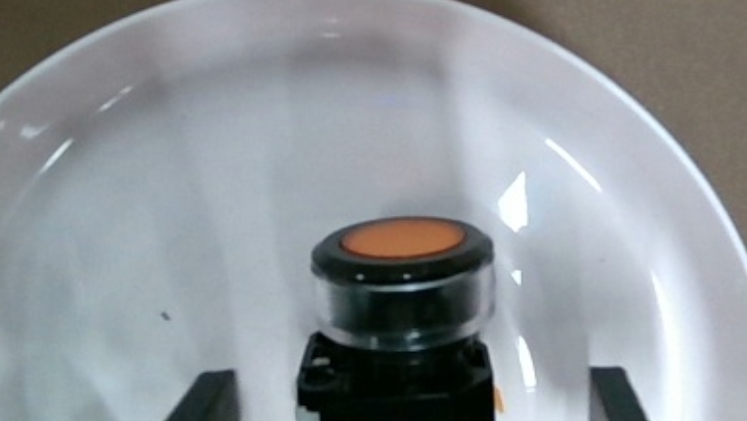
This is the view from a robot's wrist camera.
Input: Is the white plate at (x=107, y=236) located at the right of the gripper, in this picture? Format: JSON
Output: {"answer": false}
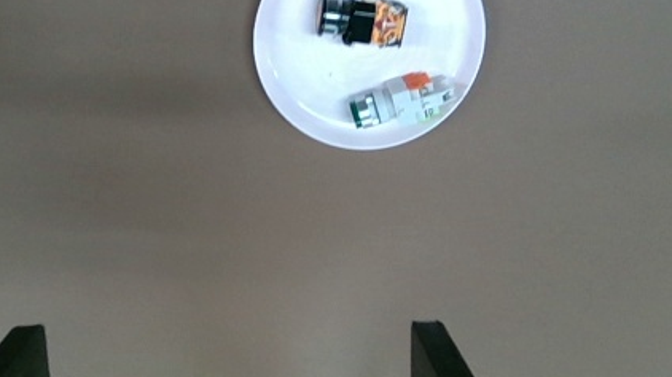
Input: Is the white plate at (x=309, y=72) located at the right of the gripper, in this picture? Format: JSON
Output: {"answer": true}
